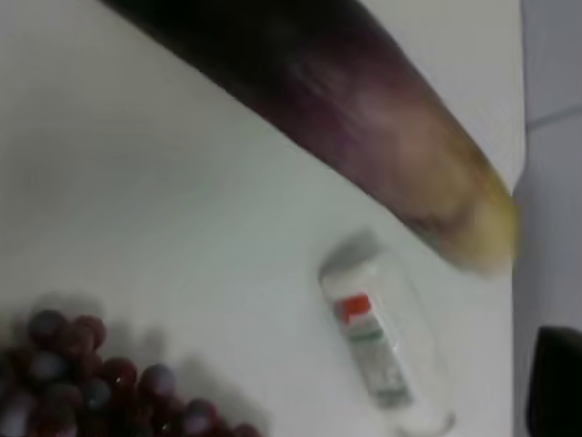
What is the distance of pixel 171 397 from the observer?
1.157 ft

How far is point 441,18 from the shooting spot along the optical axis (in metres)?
0.625

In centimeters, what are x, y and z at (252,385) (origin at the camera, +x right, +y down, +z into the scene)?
(-2.5, 10.6, 43.1)

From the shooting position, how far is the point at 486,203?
0.176 metres

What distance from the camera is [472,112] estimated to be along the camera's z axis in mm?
628

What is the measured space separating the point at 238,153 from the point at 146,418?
196mm

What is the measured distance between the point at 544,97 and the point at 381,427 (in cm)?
38.1

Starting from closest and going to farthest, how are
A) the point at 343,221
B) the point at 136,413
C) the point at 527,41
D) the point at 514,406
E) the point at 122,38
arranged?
the point at 136,413 < the point at 122,38 < the point at 343,221 < the point at 514,406 < the point at 527,41

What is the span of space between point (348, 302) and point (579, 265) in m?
0.273

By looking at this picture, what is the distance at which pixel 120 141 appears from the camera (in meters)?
0.407

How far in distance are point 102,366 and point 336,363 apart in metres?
0.189

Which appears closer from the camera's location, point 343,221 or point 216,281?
point 216,281

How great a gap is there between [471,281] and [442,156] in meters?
0.436

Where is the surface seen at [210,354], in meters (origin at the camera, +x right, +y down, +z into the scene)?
(-0.050, 0.083, 0.416)

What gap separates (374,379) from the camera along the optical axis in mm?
464

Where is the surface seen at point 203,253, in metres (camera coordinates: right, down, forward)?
(-0.055, 0.022, 0.427)

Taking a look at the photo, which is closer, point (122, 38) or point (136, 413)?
point (136, 413)

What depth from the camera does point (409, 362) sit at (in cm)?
46.1

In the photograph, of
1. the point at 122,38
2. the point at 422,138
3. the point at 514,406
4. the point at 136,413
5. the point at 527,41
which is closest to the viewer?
the point at 422,138

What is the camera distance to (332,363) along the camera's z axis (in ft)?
1.555

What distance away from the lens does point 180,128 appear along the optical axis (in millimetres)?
435

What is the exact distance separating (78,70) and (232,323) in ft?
0.579

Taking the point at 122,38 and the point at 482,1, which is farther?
the point at 482,1
